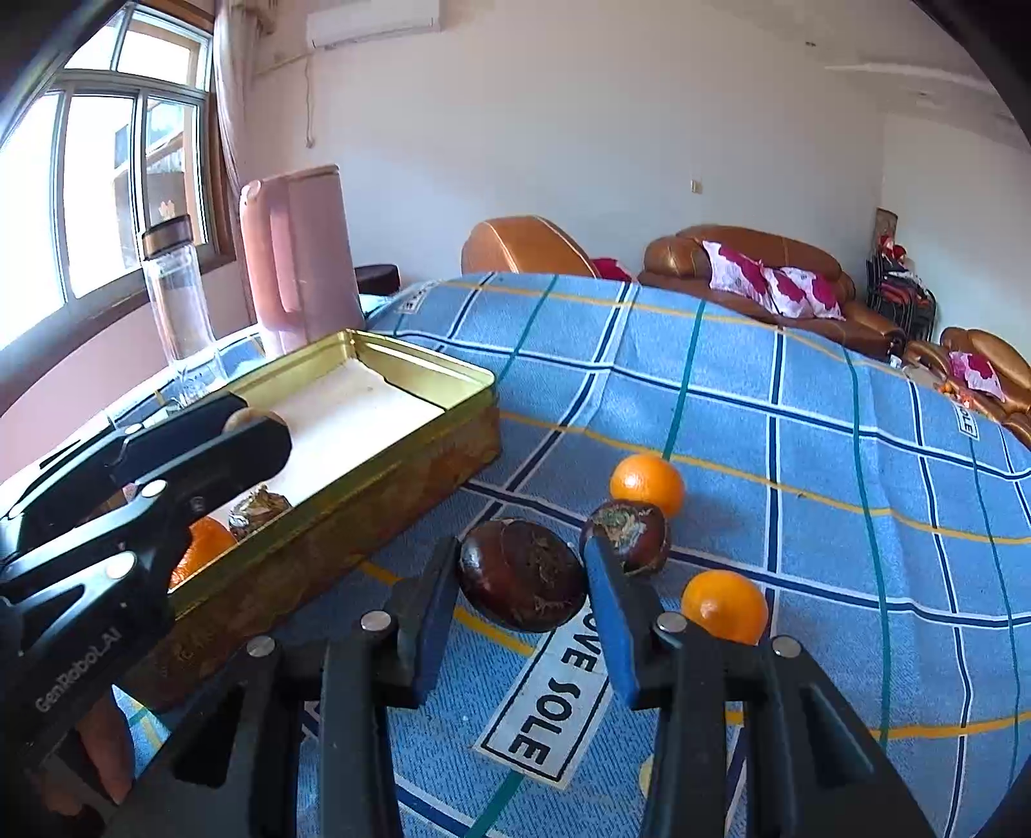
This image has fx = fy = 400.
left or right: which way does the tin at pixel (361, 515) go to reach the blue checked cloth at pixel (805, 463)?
right

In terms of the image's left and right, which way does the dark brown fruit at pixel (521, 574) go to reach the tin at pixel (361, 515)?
left

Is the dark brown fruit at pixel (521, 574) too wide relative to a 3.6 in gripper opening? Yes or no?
no

